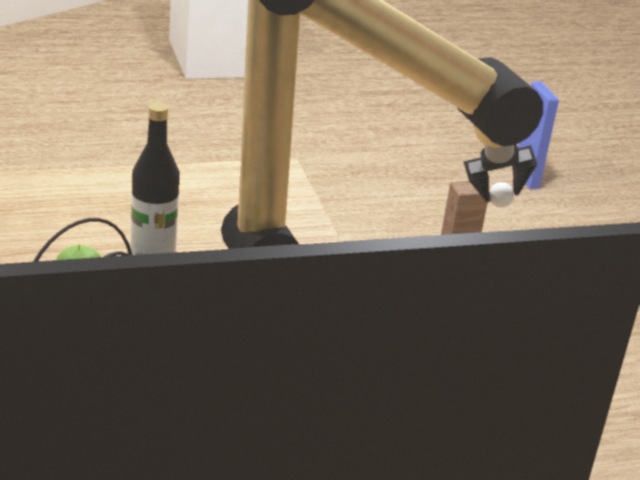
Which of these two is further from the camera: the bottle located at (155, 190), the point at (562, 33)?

point at (562, 33)

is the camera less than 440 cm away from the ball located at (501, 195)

yes

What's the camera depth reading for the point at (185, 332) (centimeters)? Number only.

113

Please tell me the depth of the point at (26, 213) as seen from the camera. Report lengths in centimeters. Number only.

216

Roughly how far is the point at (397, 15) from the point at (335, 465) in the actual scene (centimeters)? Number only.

74

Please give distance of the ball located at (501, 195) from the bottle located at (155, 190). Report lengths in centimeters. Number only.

58

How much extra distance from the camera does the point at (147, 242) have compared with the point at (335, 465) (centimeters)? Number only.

71

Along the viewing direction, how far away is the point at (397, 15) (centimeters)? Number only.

175

